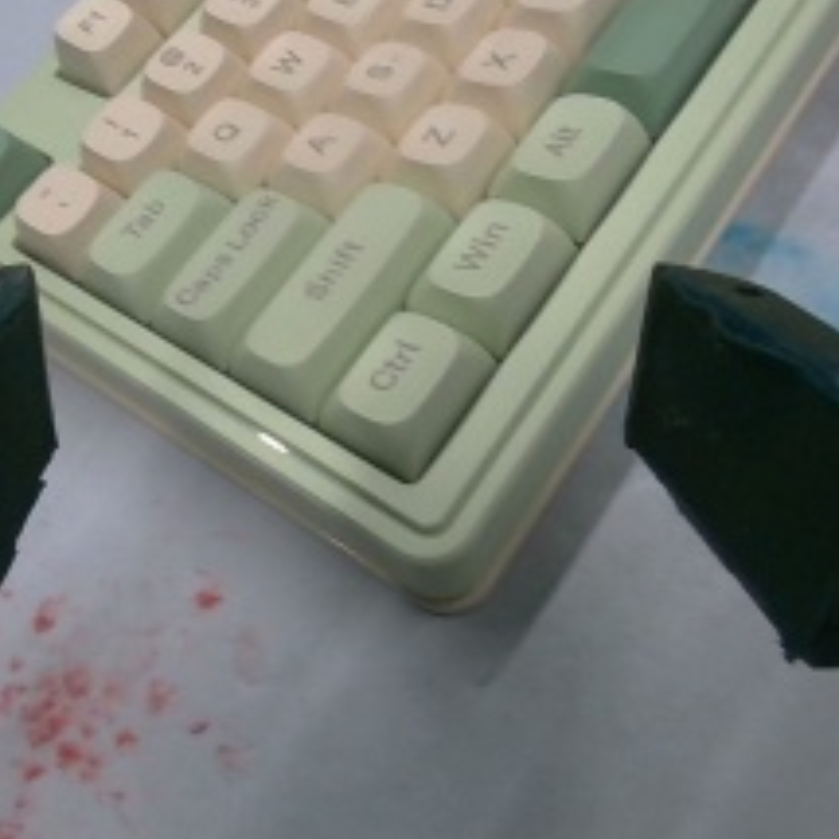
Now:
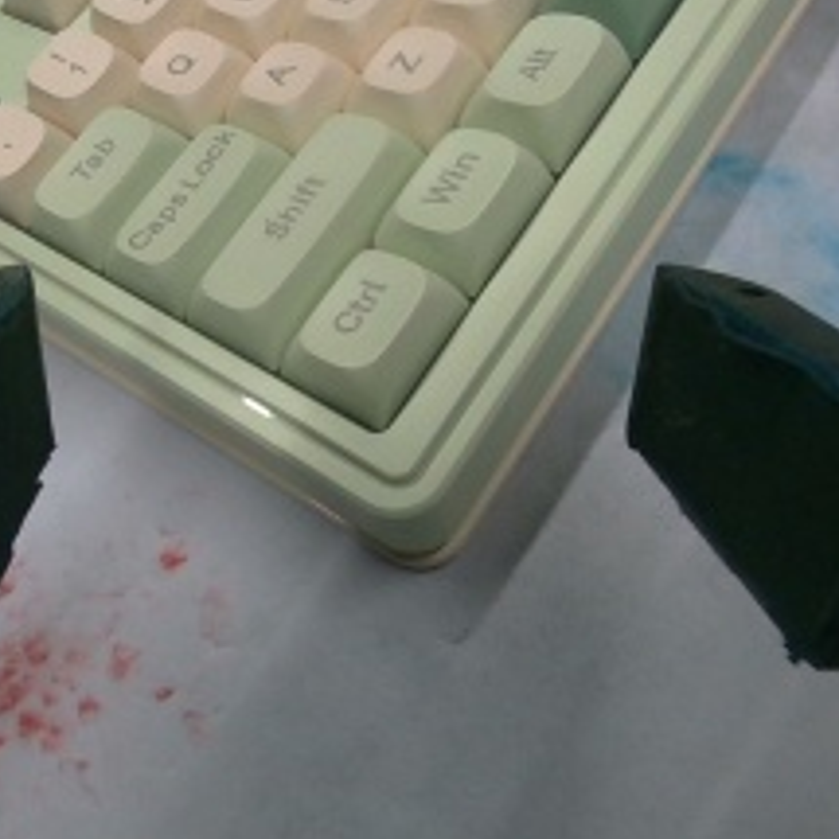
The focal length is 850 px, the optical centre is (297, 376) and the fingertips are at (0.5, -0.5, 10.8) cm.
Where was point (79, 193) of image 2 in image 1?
[130, 250]
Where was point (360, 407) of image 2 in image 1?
[393, 460]
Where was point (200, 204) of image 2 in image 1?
[244, 265]
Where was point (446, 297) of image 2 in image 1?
[476, 358]
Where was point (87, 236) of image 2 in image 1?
[137, 291]
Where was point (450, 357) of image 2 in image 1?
[479, 414]
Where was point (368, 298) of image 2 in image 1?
[402, 357]
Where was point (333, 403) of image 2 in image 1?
[367, 455]
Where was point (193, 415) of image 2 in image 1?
[235, 464]
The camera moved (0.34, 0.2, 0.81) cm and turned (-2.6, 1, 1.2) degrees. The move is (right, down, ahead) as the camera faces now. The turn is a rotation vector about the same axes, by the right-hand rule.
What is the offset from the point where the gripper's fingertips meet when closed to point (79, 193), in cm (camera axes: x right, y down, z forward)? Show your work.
Same point in image 1: (130, 250)
Lens distortion: small
Without the rotation = (130, 250) rotated by (2.6, -1, -1.2) degrees = (110, 213)
Shift in x = 110 - 79 = 31 px
Pixels from centre = 110 - 297 = -187 px
Depth = (focal length * move right - pixels from centre * move ahead) / shift = (850 * 0.34 - (-187) * 0.81) / 31 = (289 - (-151.47)) / 31 = 440.47 / 31 = 14.2 cm
Right of the camera = (x - centre x) * depth / focal length = (79 - 297) * 14.2 / 850 = -3.6 cm
Down from the camera = (y - centre y) * depth / focal length = (193 - 376) * 14.2 / 850 = -3.1 cm
Offset = (right, down, depth) - fingertips = (-3.6, -3.1, 14.2) - (0.5, -0.5, 10.8) = (-4.1, -2.6, 3.4) cm
Would the fingertips close on that exact spot? no
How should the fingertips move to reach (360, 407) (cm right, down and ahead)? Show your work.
Same point in image 1: (393, 460)
Lens distortion: small
Without the rotation = (393, 460) rotated by (2.6, -1, -1.2) degrees = (379, 419)
Shift in x = 379 - 360 = 19 px
Pixels from centre = 379 - 297 = 82 px
Depth = (focal length * move right - pixels from centre * move ahead) / shift = (850 * 0.34 - 82 * 0.81) / 19 = (289 - 66.42) / 19 = 222.58 / 19 = 11.7 cm
Right of the camera = (x - centre x) * depth / focal length = (360 - 297) * 11.7 / 850 = 0.9 cm
Down from the camera = (y - centre y) * depth / focal length = (407 - 376) * 11.7 / 850 = 0.4 cm
Offset = (right, down, depth) - fingertips = (0.9, 0.4, 11.7) - (0.5, -0.5, 10.8) = (0.4, 0.9, 0.9) cm
Would the fingertips close on that exact spot? maybe
